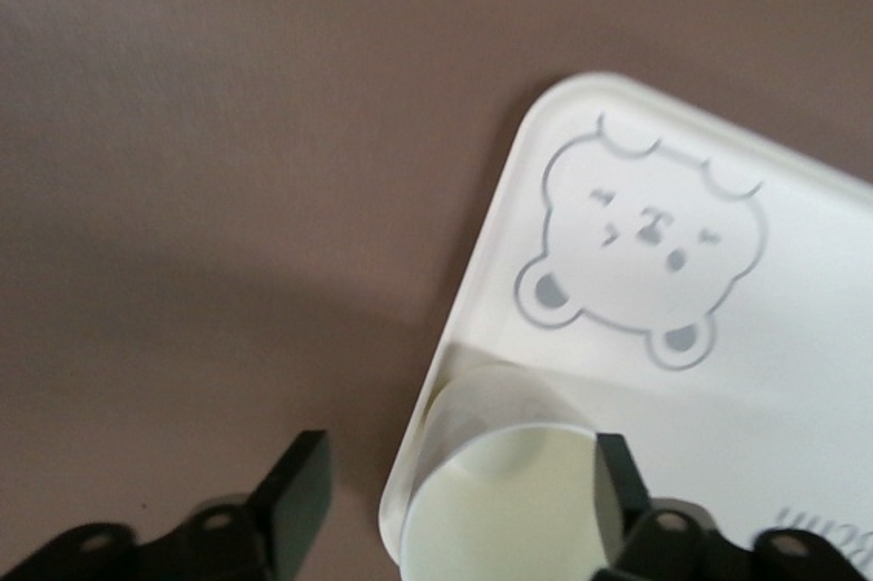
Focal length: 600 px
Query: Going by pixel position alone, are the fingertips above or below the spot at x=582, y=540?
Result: Above.
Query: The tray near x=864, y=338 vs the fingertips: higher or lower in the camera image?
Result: Higher.
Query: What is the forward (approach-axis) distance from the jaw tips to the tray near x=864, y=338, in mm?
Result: ~106 millimeters.
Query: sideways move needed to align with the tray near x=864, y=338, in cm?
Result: Right: 17.6 centimeters.
